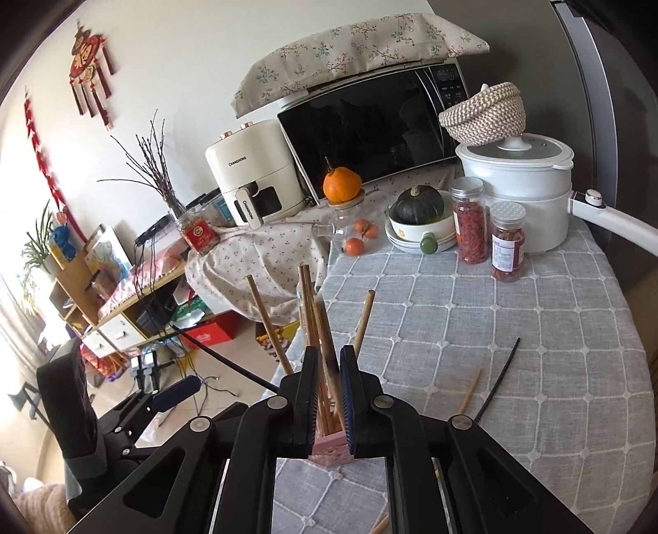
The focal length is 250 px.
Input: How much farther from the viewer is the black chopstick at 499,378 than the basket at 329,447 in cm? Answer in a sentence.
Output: In this image, the black chopstick at 499,378 is behind the basket at 329,447 by roughly 4.0 cm.
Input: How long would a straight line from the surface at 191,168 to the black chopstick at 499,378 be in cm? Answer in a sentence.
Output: A string stretched from the surface at 191,168 to the black chopstick at 499,378 would measure 109.7 cm.
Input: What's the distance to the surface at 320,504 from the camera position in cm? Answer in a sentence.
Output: The range from the camera to the surface at 320,504 is 21.2 cm.
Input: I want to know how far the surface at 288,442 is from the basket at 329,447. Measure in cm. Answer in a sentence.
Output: Measured in 3D, the distance from the surface at 288,442 to the basket at 329,447 is 17.1 cm.
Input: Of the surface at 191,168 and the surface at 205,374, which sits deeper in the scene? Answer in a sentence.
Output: From the camera's viewpoint, the farther of the surface at 191,168 and the surface at 205,374 is the surface at 205,374.
